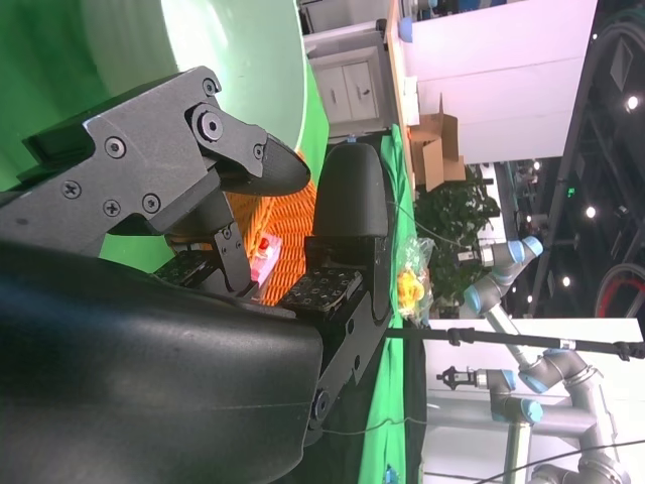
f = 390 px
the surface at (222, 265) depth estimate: 0.5 feet
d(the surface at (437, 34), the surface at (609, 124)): 10.2 feet
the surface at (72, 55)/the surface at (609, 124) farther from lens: the surface at (609, 124)
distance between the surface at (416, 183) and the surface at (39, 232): 8.4 feet
